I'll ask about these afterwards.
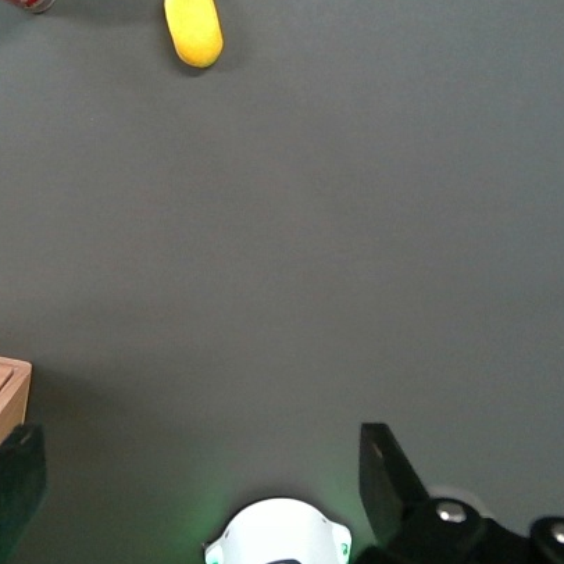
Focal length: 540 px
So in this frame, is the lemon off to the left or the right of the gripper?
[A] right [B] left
B
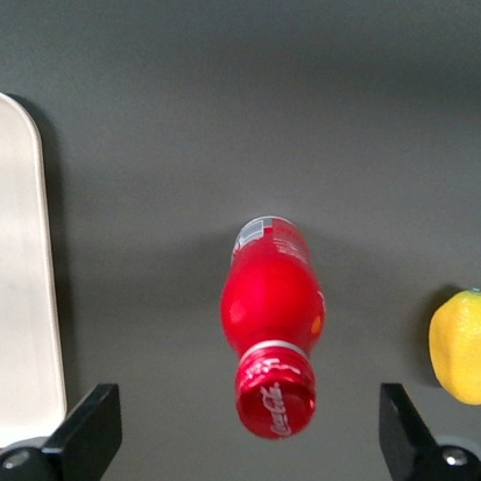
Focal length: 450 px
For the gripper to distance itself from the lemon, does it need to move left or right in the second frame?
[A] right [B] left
B
